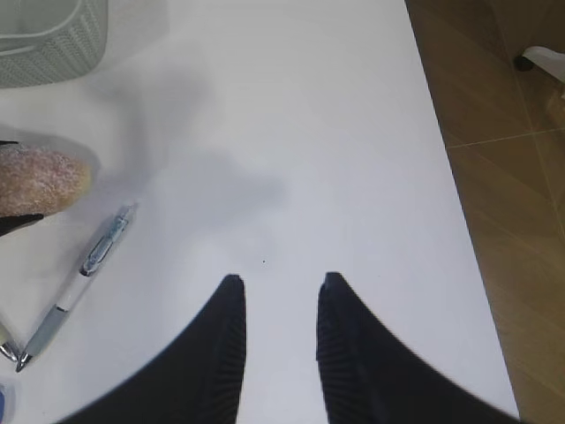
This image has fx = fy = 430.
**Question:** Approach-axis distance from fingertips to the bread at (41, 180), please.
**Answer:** 20.2 cm.

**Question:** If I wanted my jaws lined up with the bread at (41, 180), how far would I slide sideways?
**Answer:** Left: 17.1 cm.

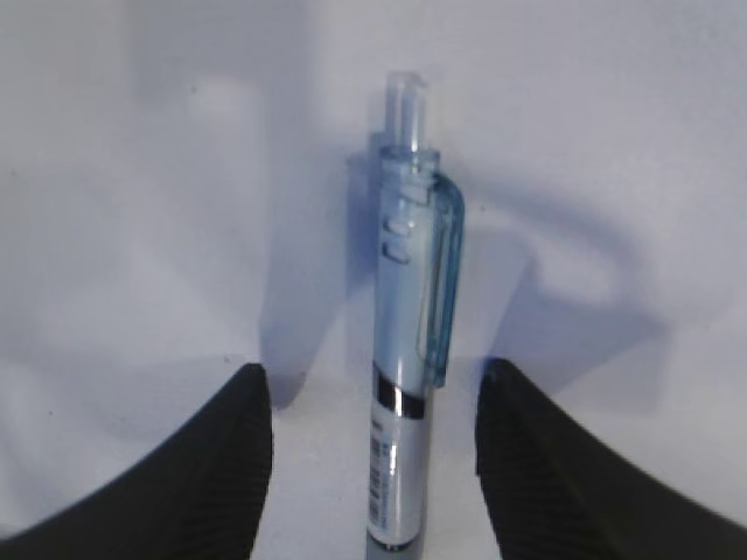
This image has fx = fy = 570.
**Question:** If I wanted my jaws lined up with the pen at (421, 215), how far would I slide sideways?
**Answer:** Right: 0.9 cm.

